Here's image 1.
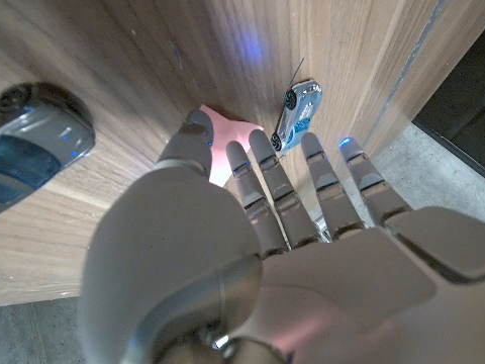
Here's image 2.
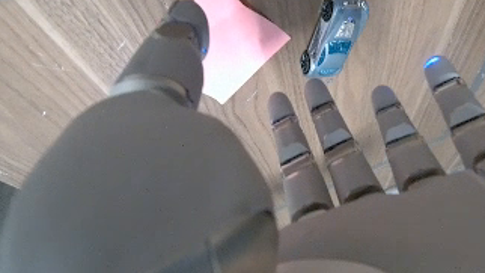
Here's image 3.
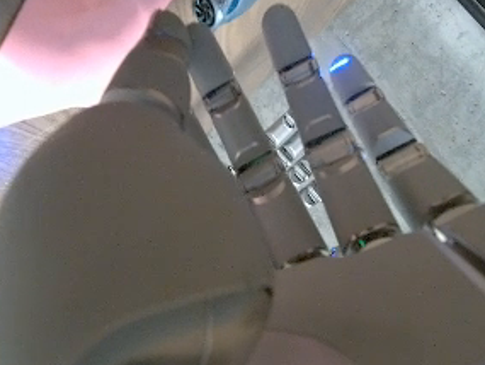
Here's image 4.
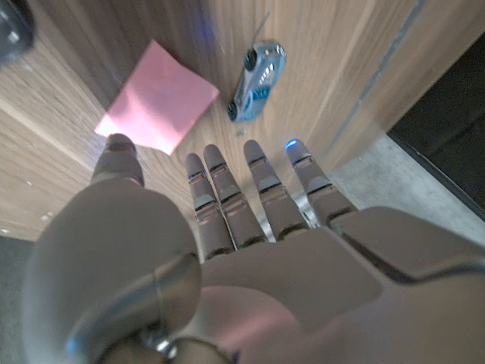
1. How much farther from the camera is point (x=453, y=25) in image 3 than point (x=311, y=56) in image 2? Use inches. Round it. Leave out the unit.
19
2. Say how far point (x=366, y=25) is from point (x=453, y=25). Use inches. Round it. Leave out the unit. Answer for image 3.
7
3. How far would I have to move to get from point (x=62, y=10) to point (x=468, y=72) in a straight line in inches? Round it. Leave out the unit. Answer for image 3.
32
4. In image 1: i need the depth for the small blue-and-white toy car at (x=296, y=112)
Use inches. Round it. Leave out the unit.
8
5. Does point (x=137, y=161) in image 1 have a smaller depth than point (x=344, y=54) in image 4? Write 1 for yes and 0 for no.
1
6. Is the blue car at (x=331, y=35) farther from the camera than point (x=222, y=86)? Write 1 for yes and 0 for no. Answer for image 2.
0
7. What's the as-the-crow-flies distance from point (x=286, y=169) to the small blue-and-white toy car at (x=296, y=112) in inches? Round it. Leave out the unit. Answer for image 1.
5
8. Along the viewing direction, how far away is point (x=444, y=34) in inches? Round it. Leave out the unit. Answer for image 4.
15
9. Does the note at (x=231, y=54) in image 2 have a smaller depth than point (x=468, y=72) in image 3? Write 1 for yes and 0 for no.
1
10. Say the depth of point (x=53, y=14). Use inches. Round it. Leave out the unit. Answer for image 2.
7
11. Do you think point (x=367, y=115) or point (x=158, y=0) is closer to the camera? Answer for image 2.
point (x=158, y=0)
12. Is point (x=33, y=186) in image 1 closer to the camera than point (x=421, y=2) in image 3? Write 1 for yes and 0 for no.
1
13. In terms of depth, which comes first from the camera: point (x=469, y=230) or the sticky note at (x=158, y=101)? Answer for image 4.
sticky note at (x=158, y=101)
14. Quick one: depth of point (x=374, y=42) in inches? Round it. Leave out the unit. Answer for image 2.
11
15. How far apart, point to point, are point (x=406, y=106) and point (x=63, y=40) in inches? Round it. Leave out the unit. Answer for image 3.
29
